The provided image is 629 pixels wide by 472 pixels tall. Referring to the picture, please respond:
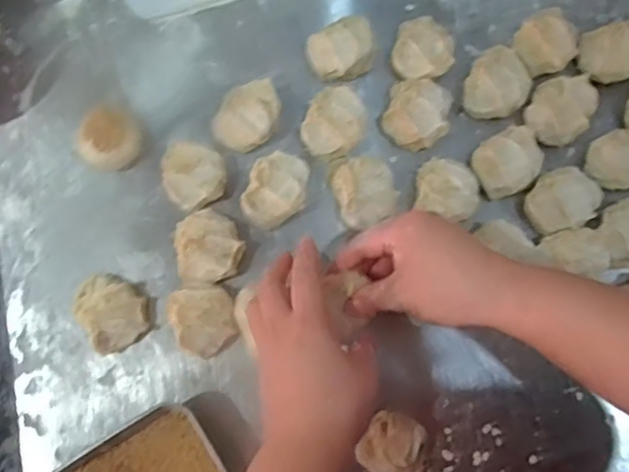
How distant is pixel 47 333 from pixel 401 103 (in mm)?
351

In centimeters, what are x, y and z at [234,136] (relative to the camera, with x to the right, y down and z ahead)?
(-6.6, -8.2, 50.0)

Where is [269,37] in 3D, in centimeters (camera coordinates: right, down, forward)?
(-4.1, -18.2, 55.8)

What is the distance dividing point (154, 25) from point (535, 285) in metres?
0.395

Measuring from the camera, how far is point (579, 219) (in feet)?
1.658

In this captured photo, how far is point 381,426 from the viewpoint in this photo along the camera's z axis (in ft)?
1.505

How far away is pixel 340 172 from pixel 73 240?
23.5 cm

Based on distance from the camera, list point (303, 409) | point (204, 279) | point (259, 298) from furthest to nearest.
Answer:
point (204, 279) → point (259, 298) → point (303, 409)

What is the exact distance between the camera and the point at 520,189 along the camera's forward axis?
51.4 centimetres

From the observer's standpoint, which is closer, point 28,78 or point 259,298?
point 259,298

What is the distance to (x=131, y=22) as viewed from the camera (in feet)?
1.804

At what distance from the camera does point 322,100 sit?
0.513 metres

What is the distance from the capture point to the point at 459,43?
1.851ft

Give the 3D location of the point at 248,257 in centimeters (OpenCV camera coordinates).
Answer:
(-5.5, 1.8, 50.8)

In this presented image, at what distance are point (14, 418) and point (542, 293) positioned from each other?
1.340 feet

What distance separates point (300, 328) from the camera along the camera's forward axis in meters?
0.382

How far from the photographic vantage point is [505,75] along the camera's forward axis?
0.528 metres

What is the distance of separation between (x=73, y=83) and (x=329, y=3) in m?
0.247

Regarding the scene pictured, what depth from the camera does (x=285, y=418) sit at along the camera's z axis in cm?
35.3

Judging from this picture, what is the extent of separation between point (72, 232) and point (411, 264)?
0.293 meters

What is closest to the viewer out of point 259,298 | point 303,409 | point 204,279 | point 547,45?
point 303,409

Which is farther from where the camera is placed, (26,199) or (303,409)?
(26,199)
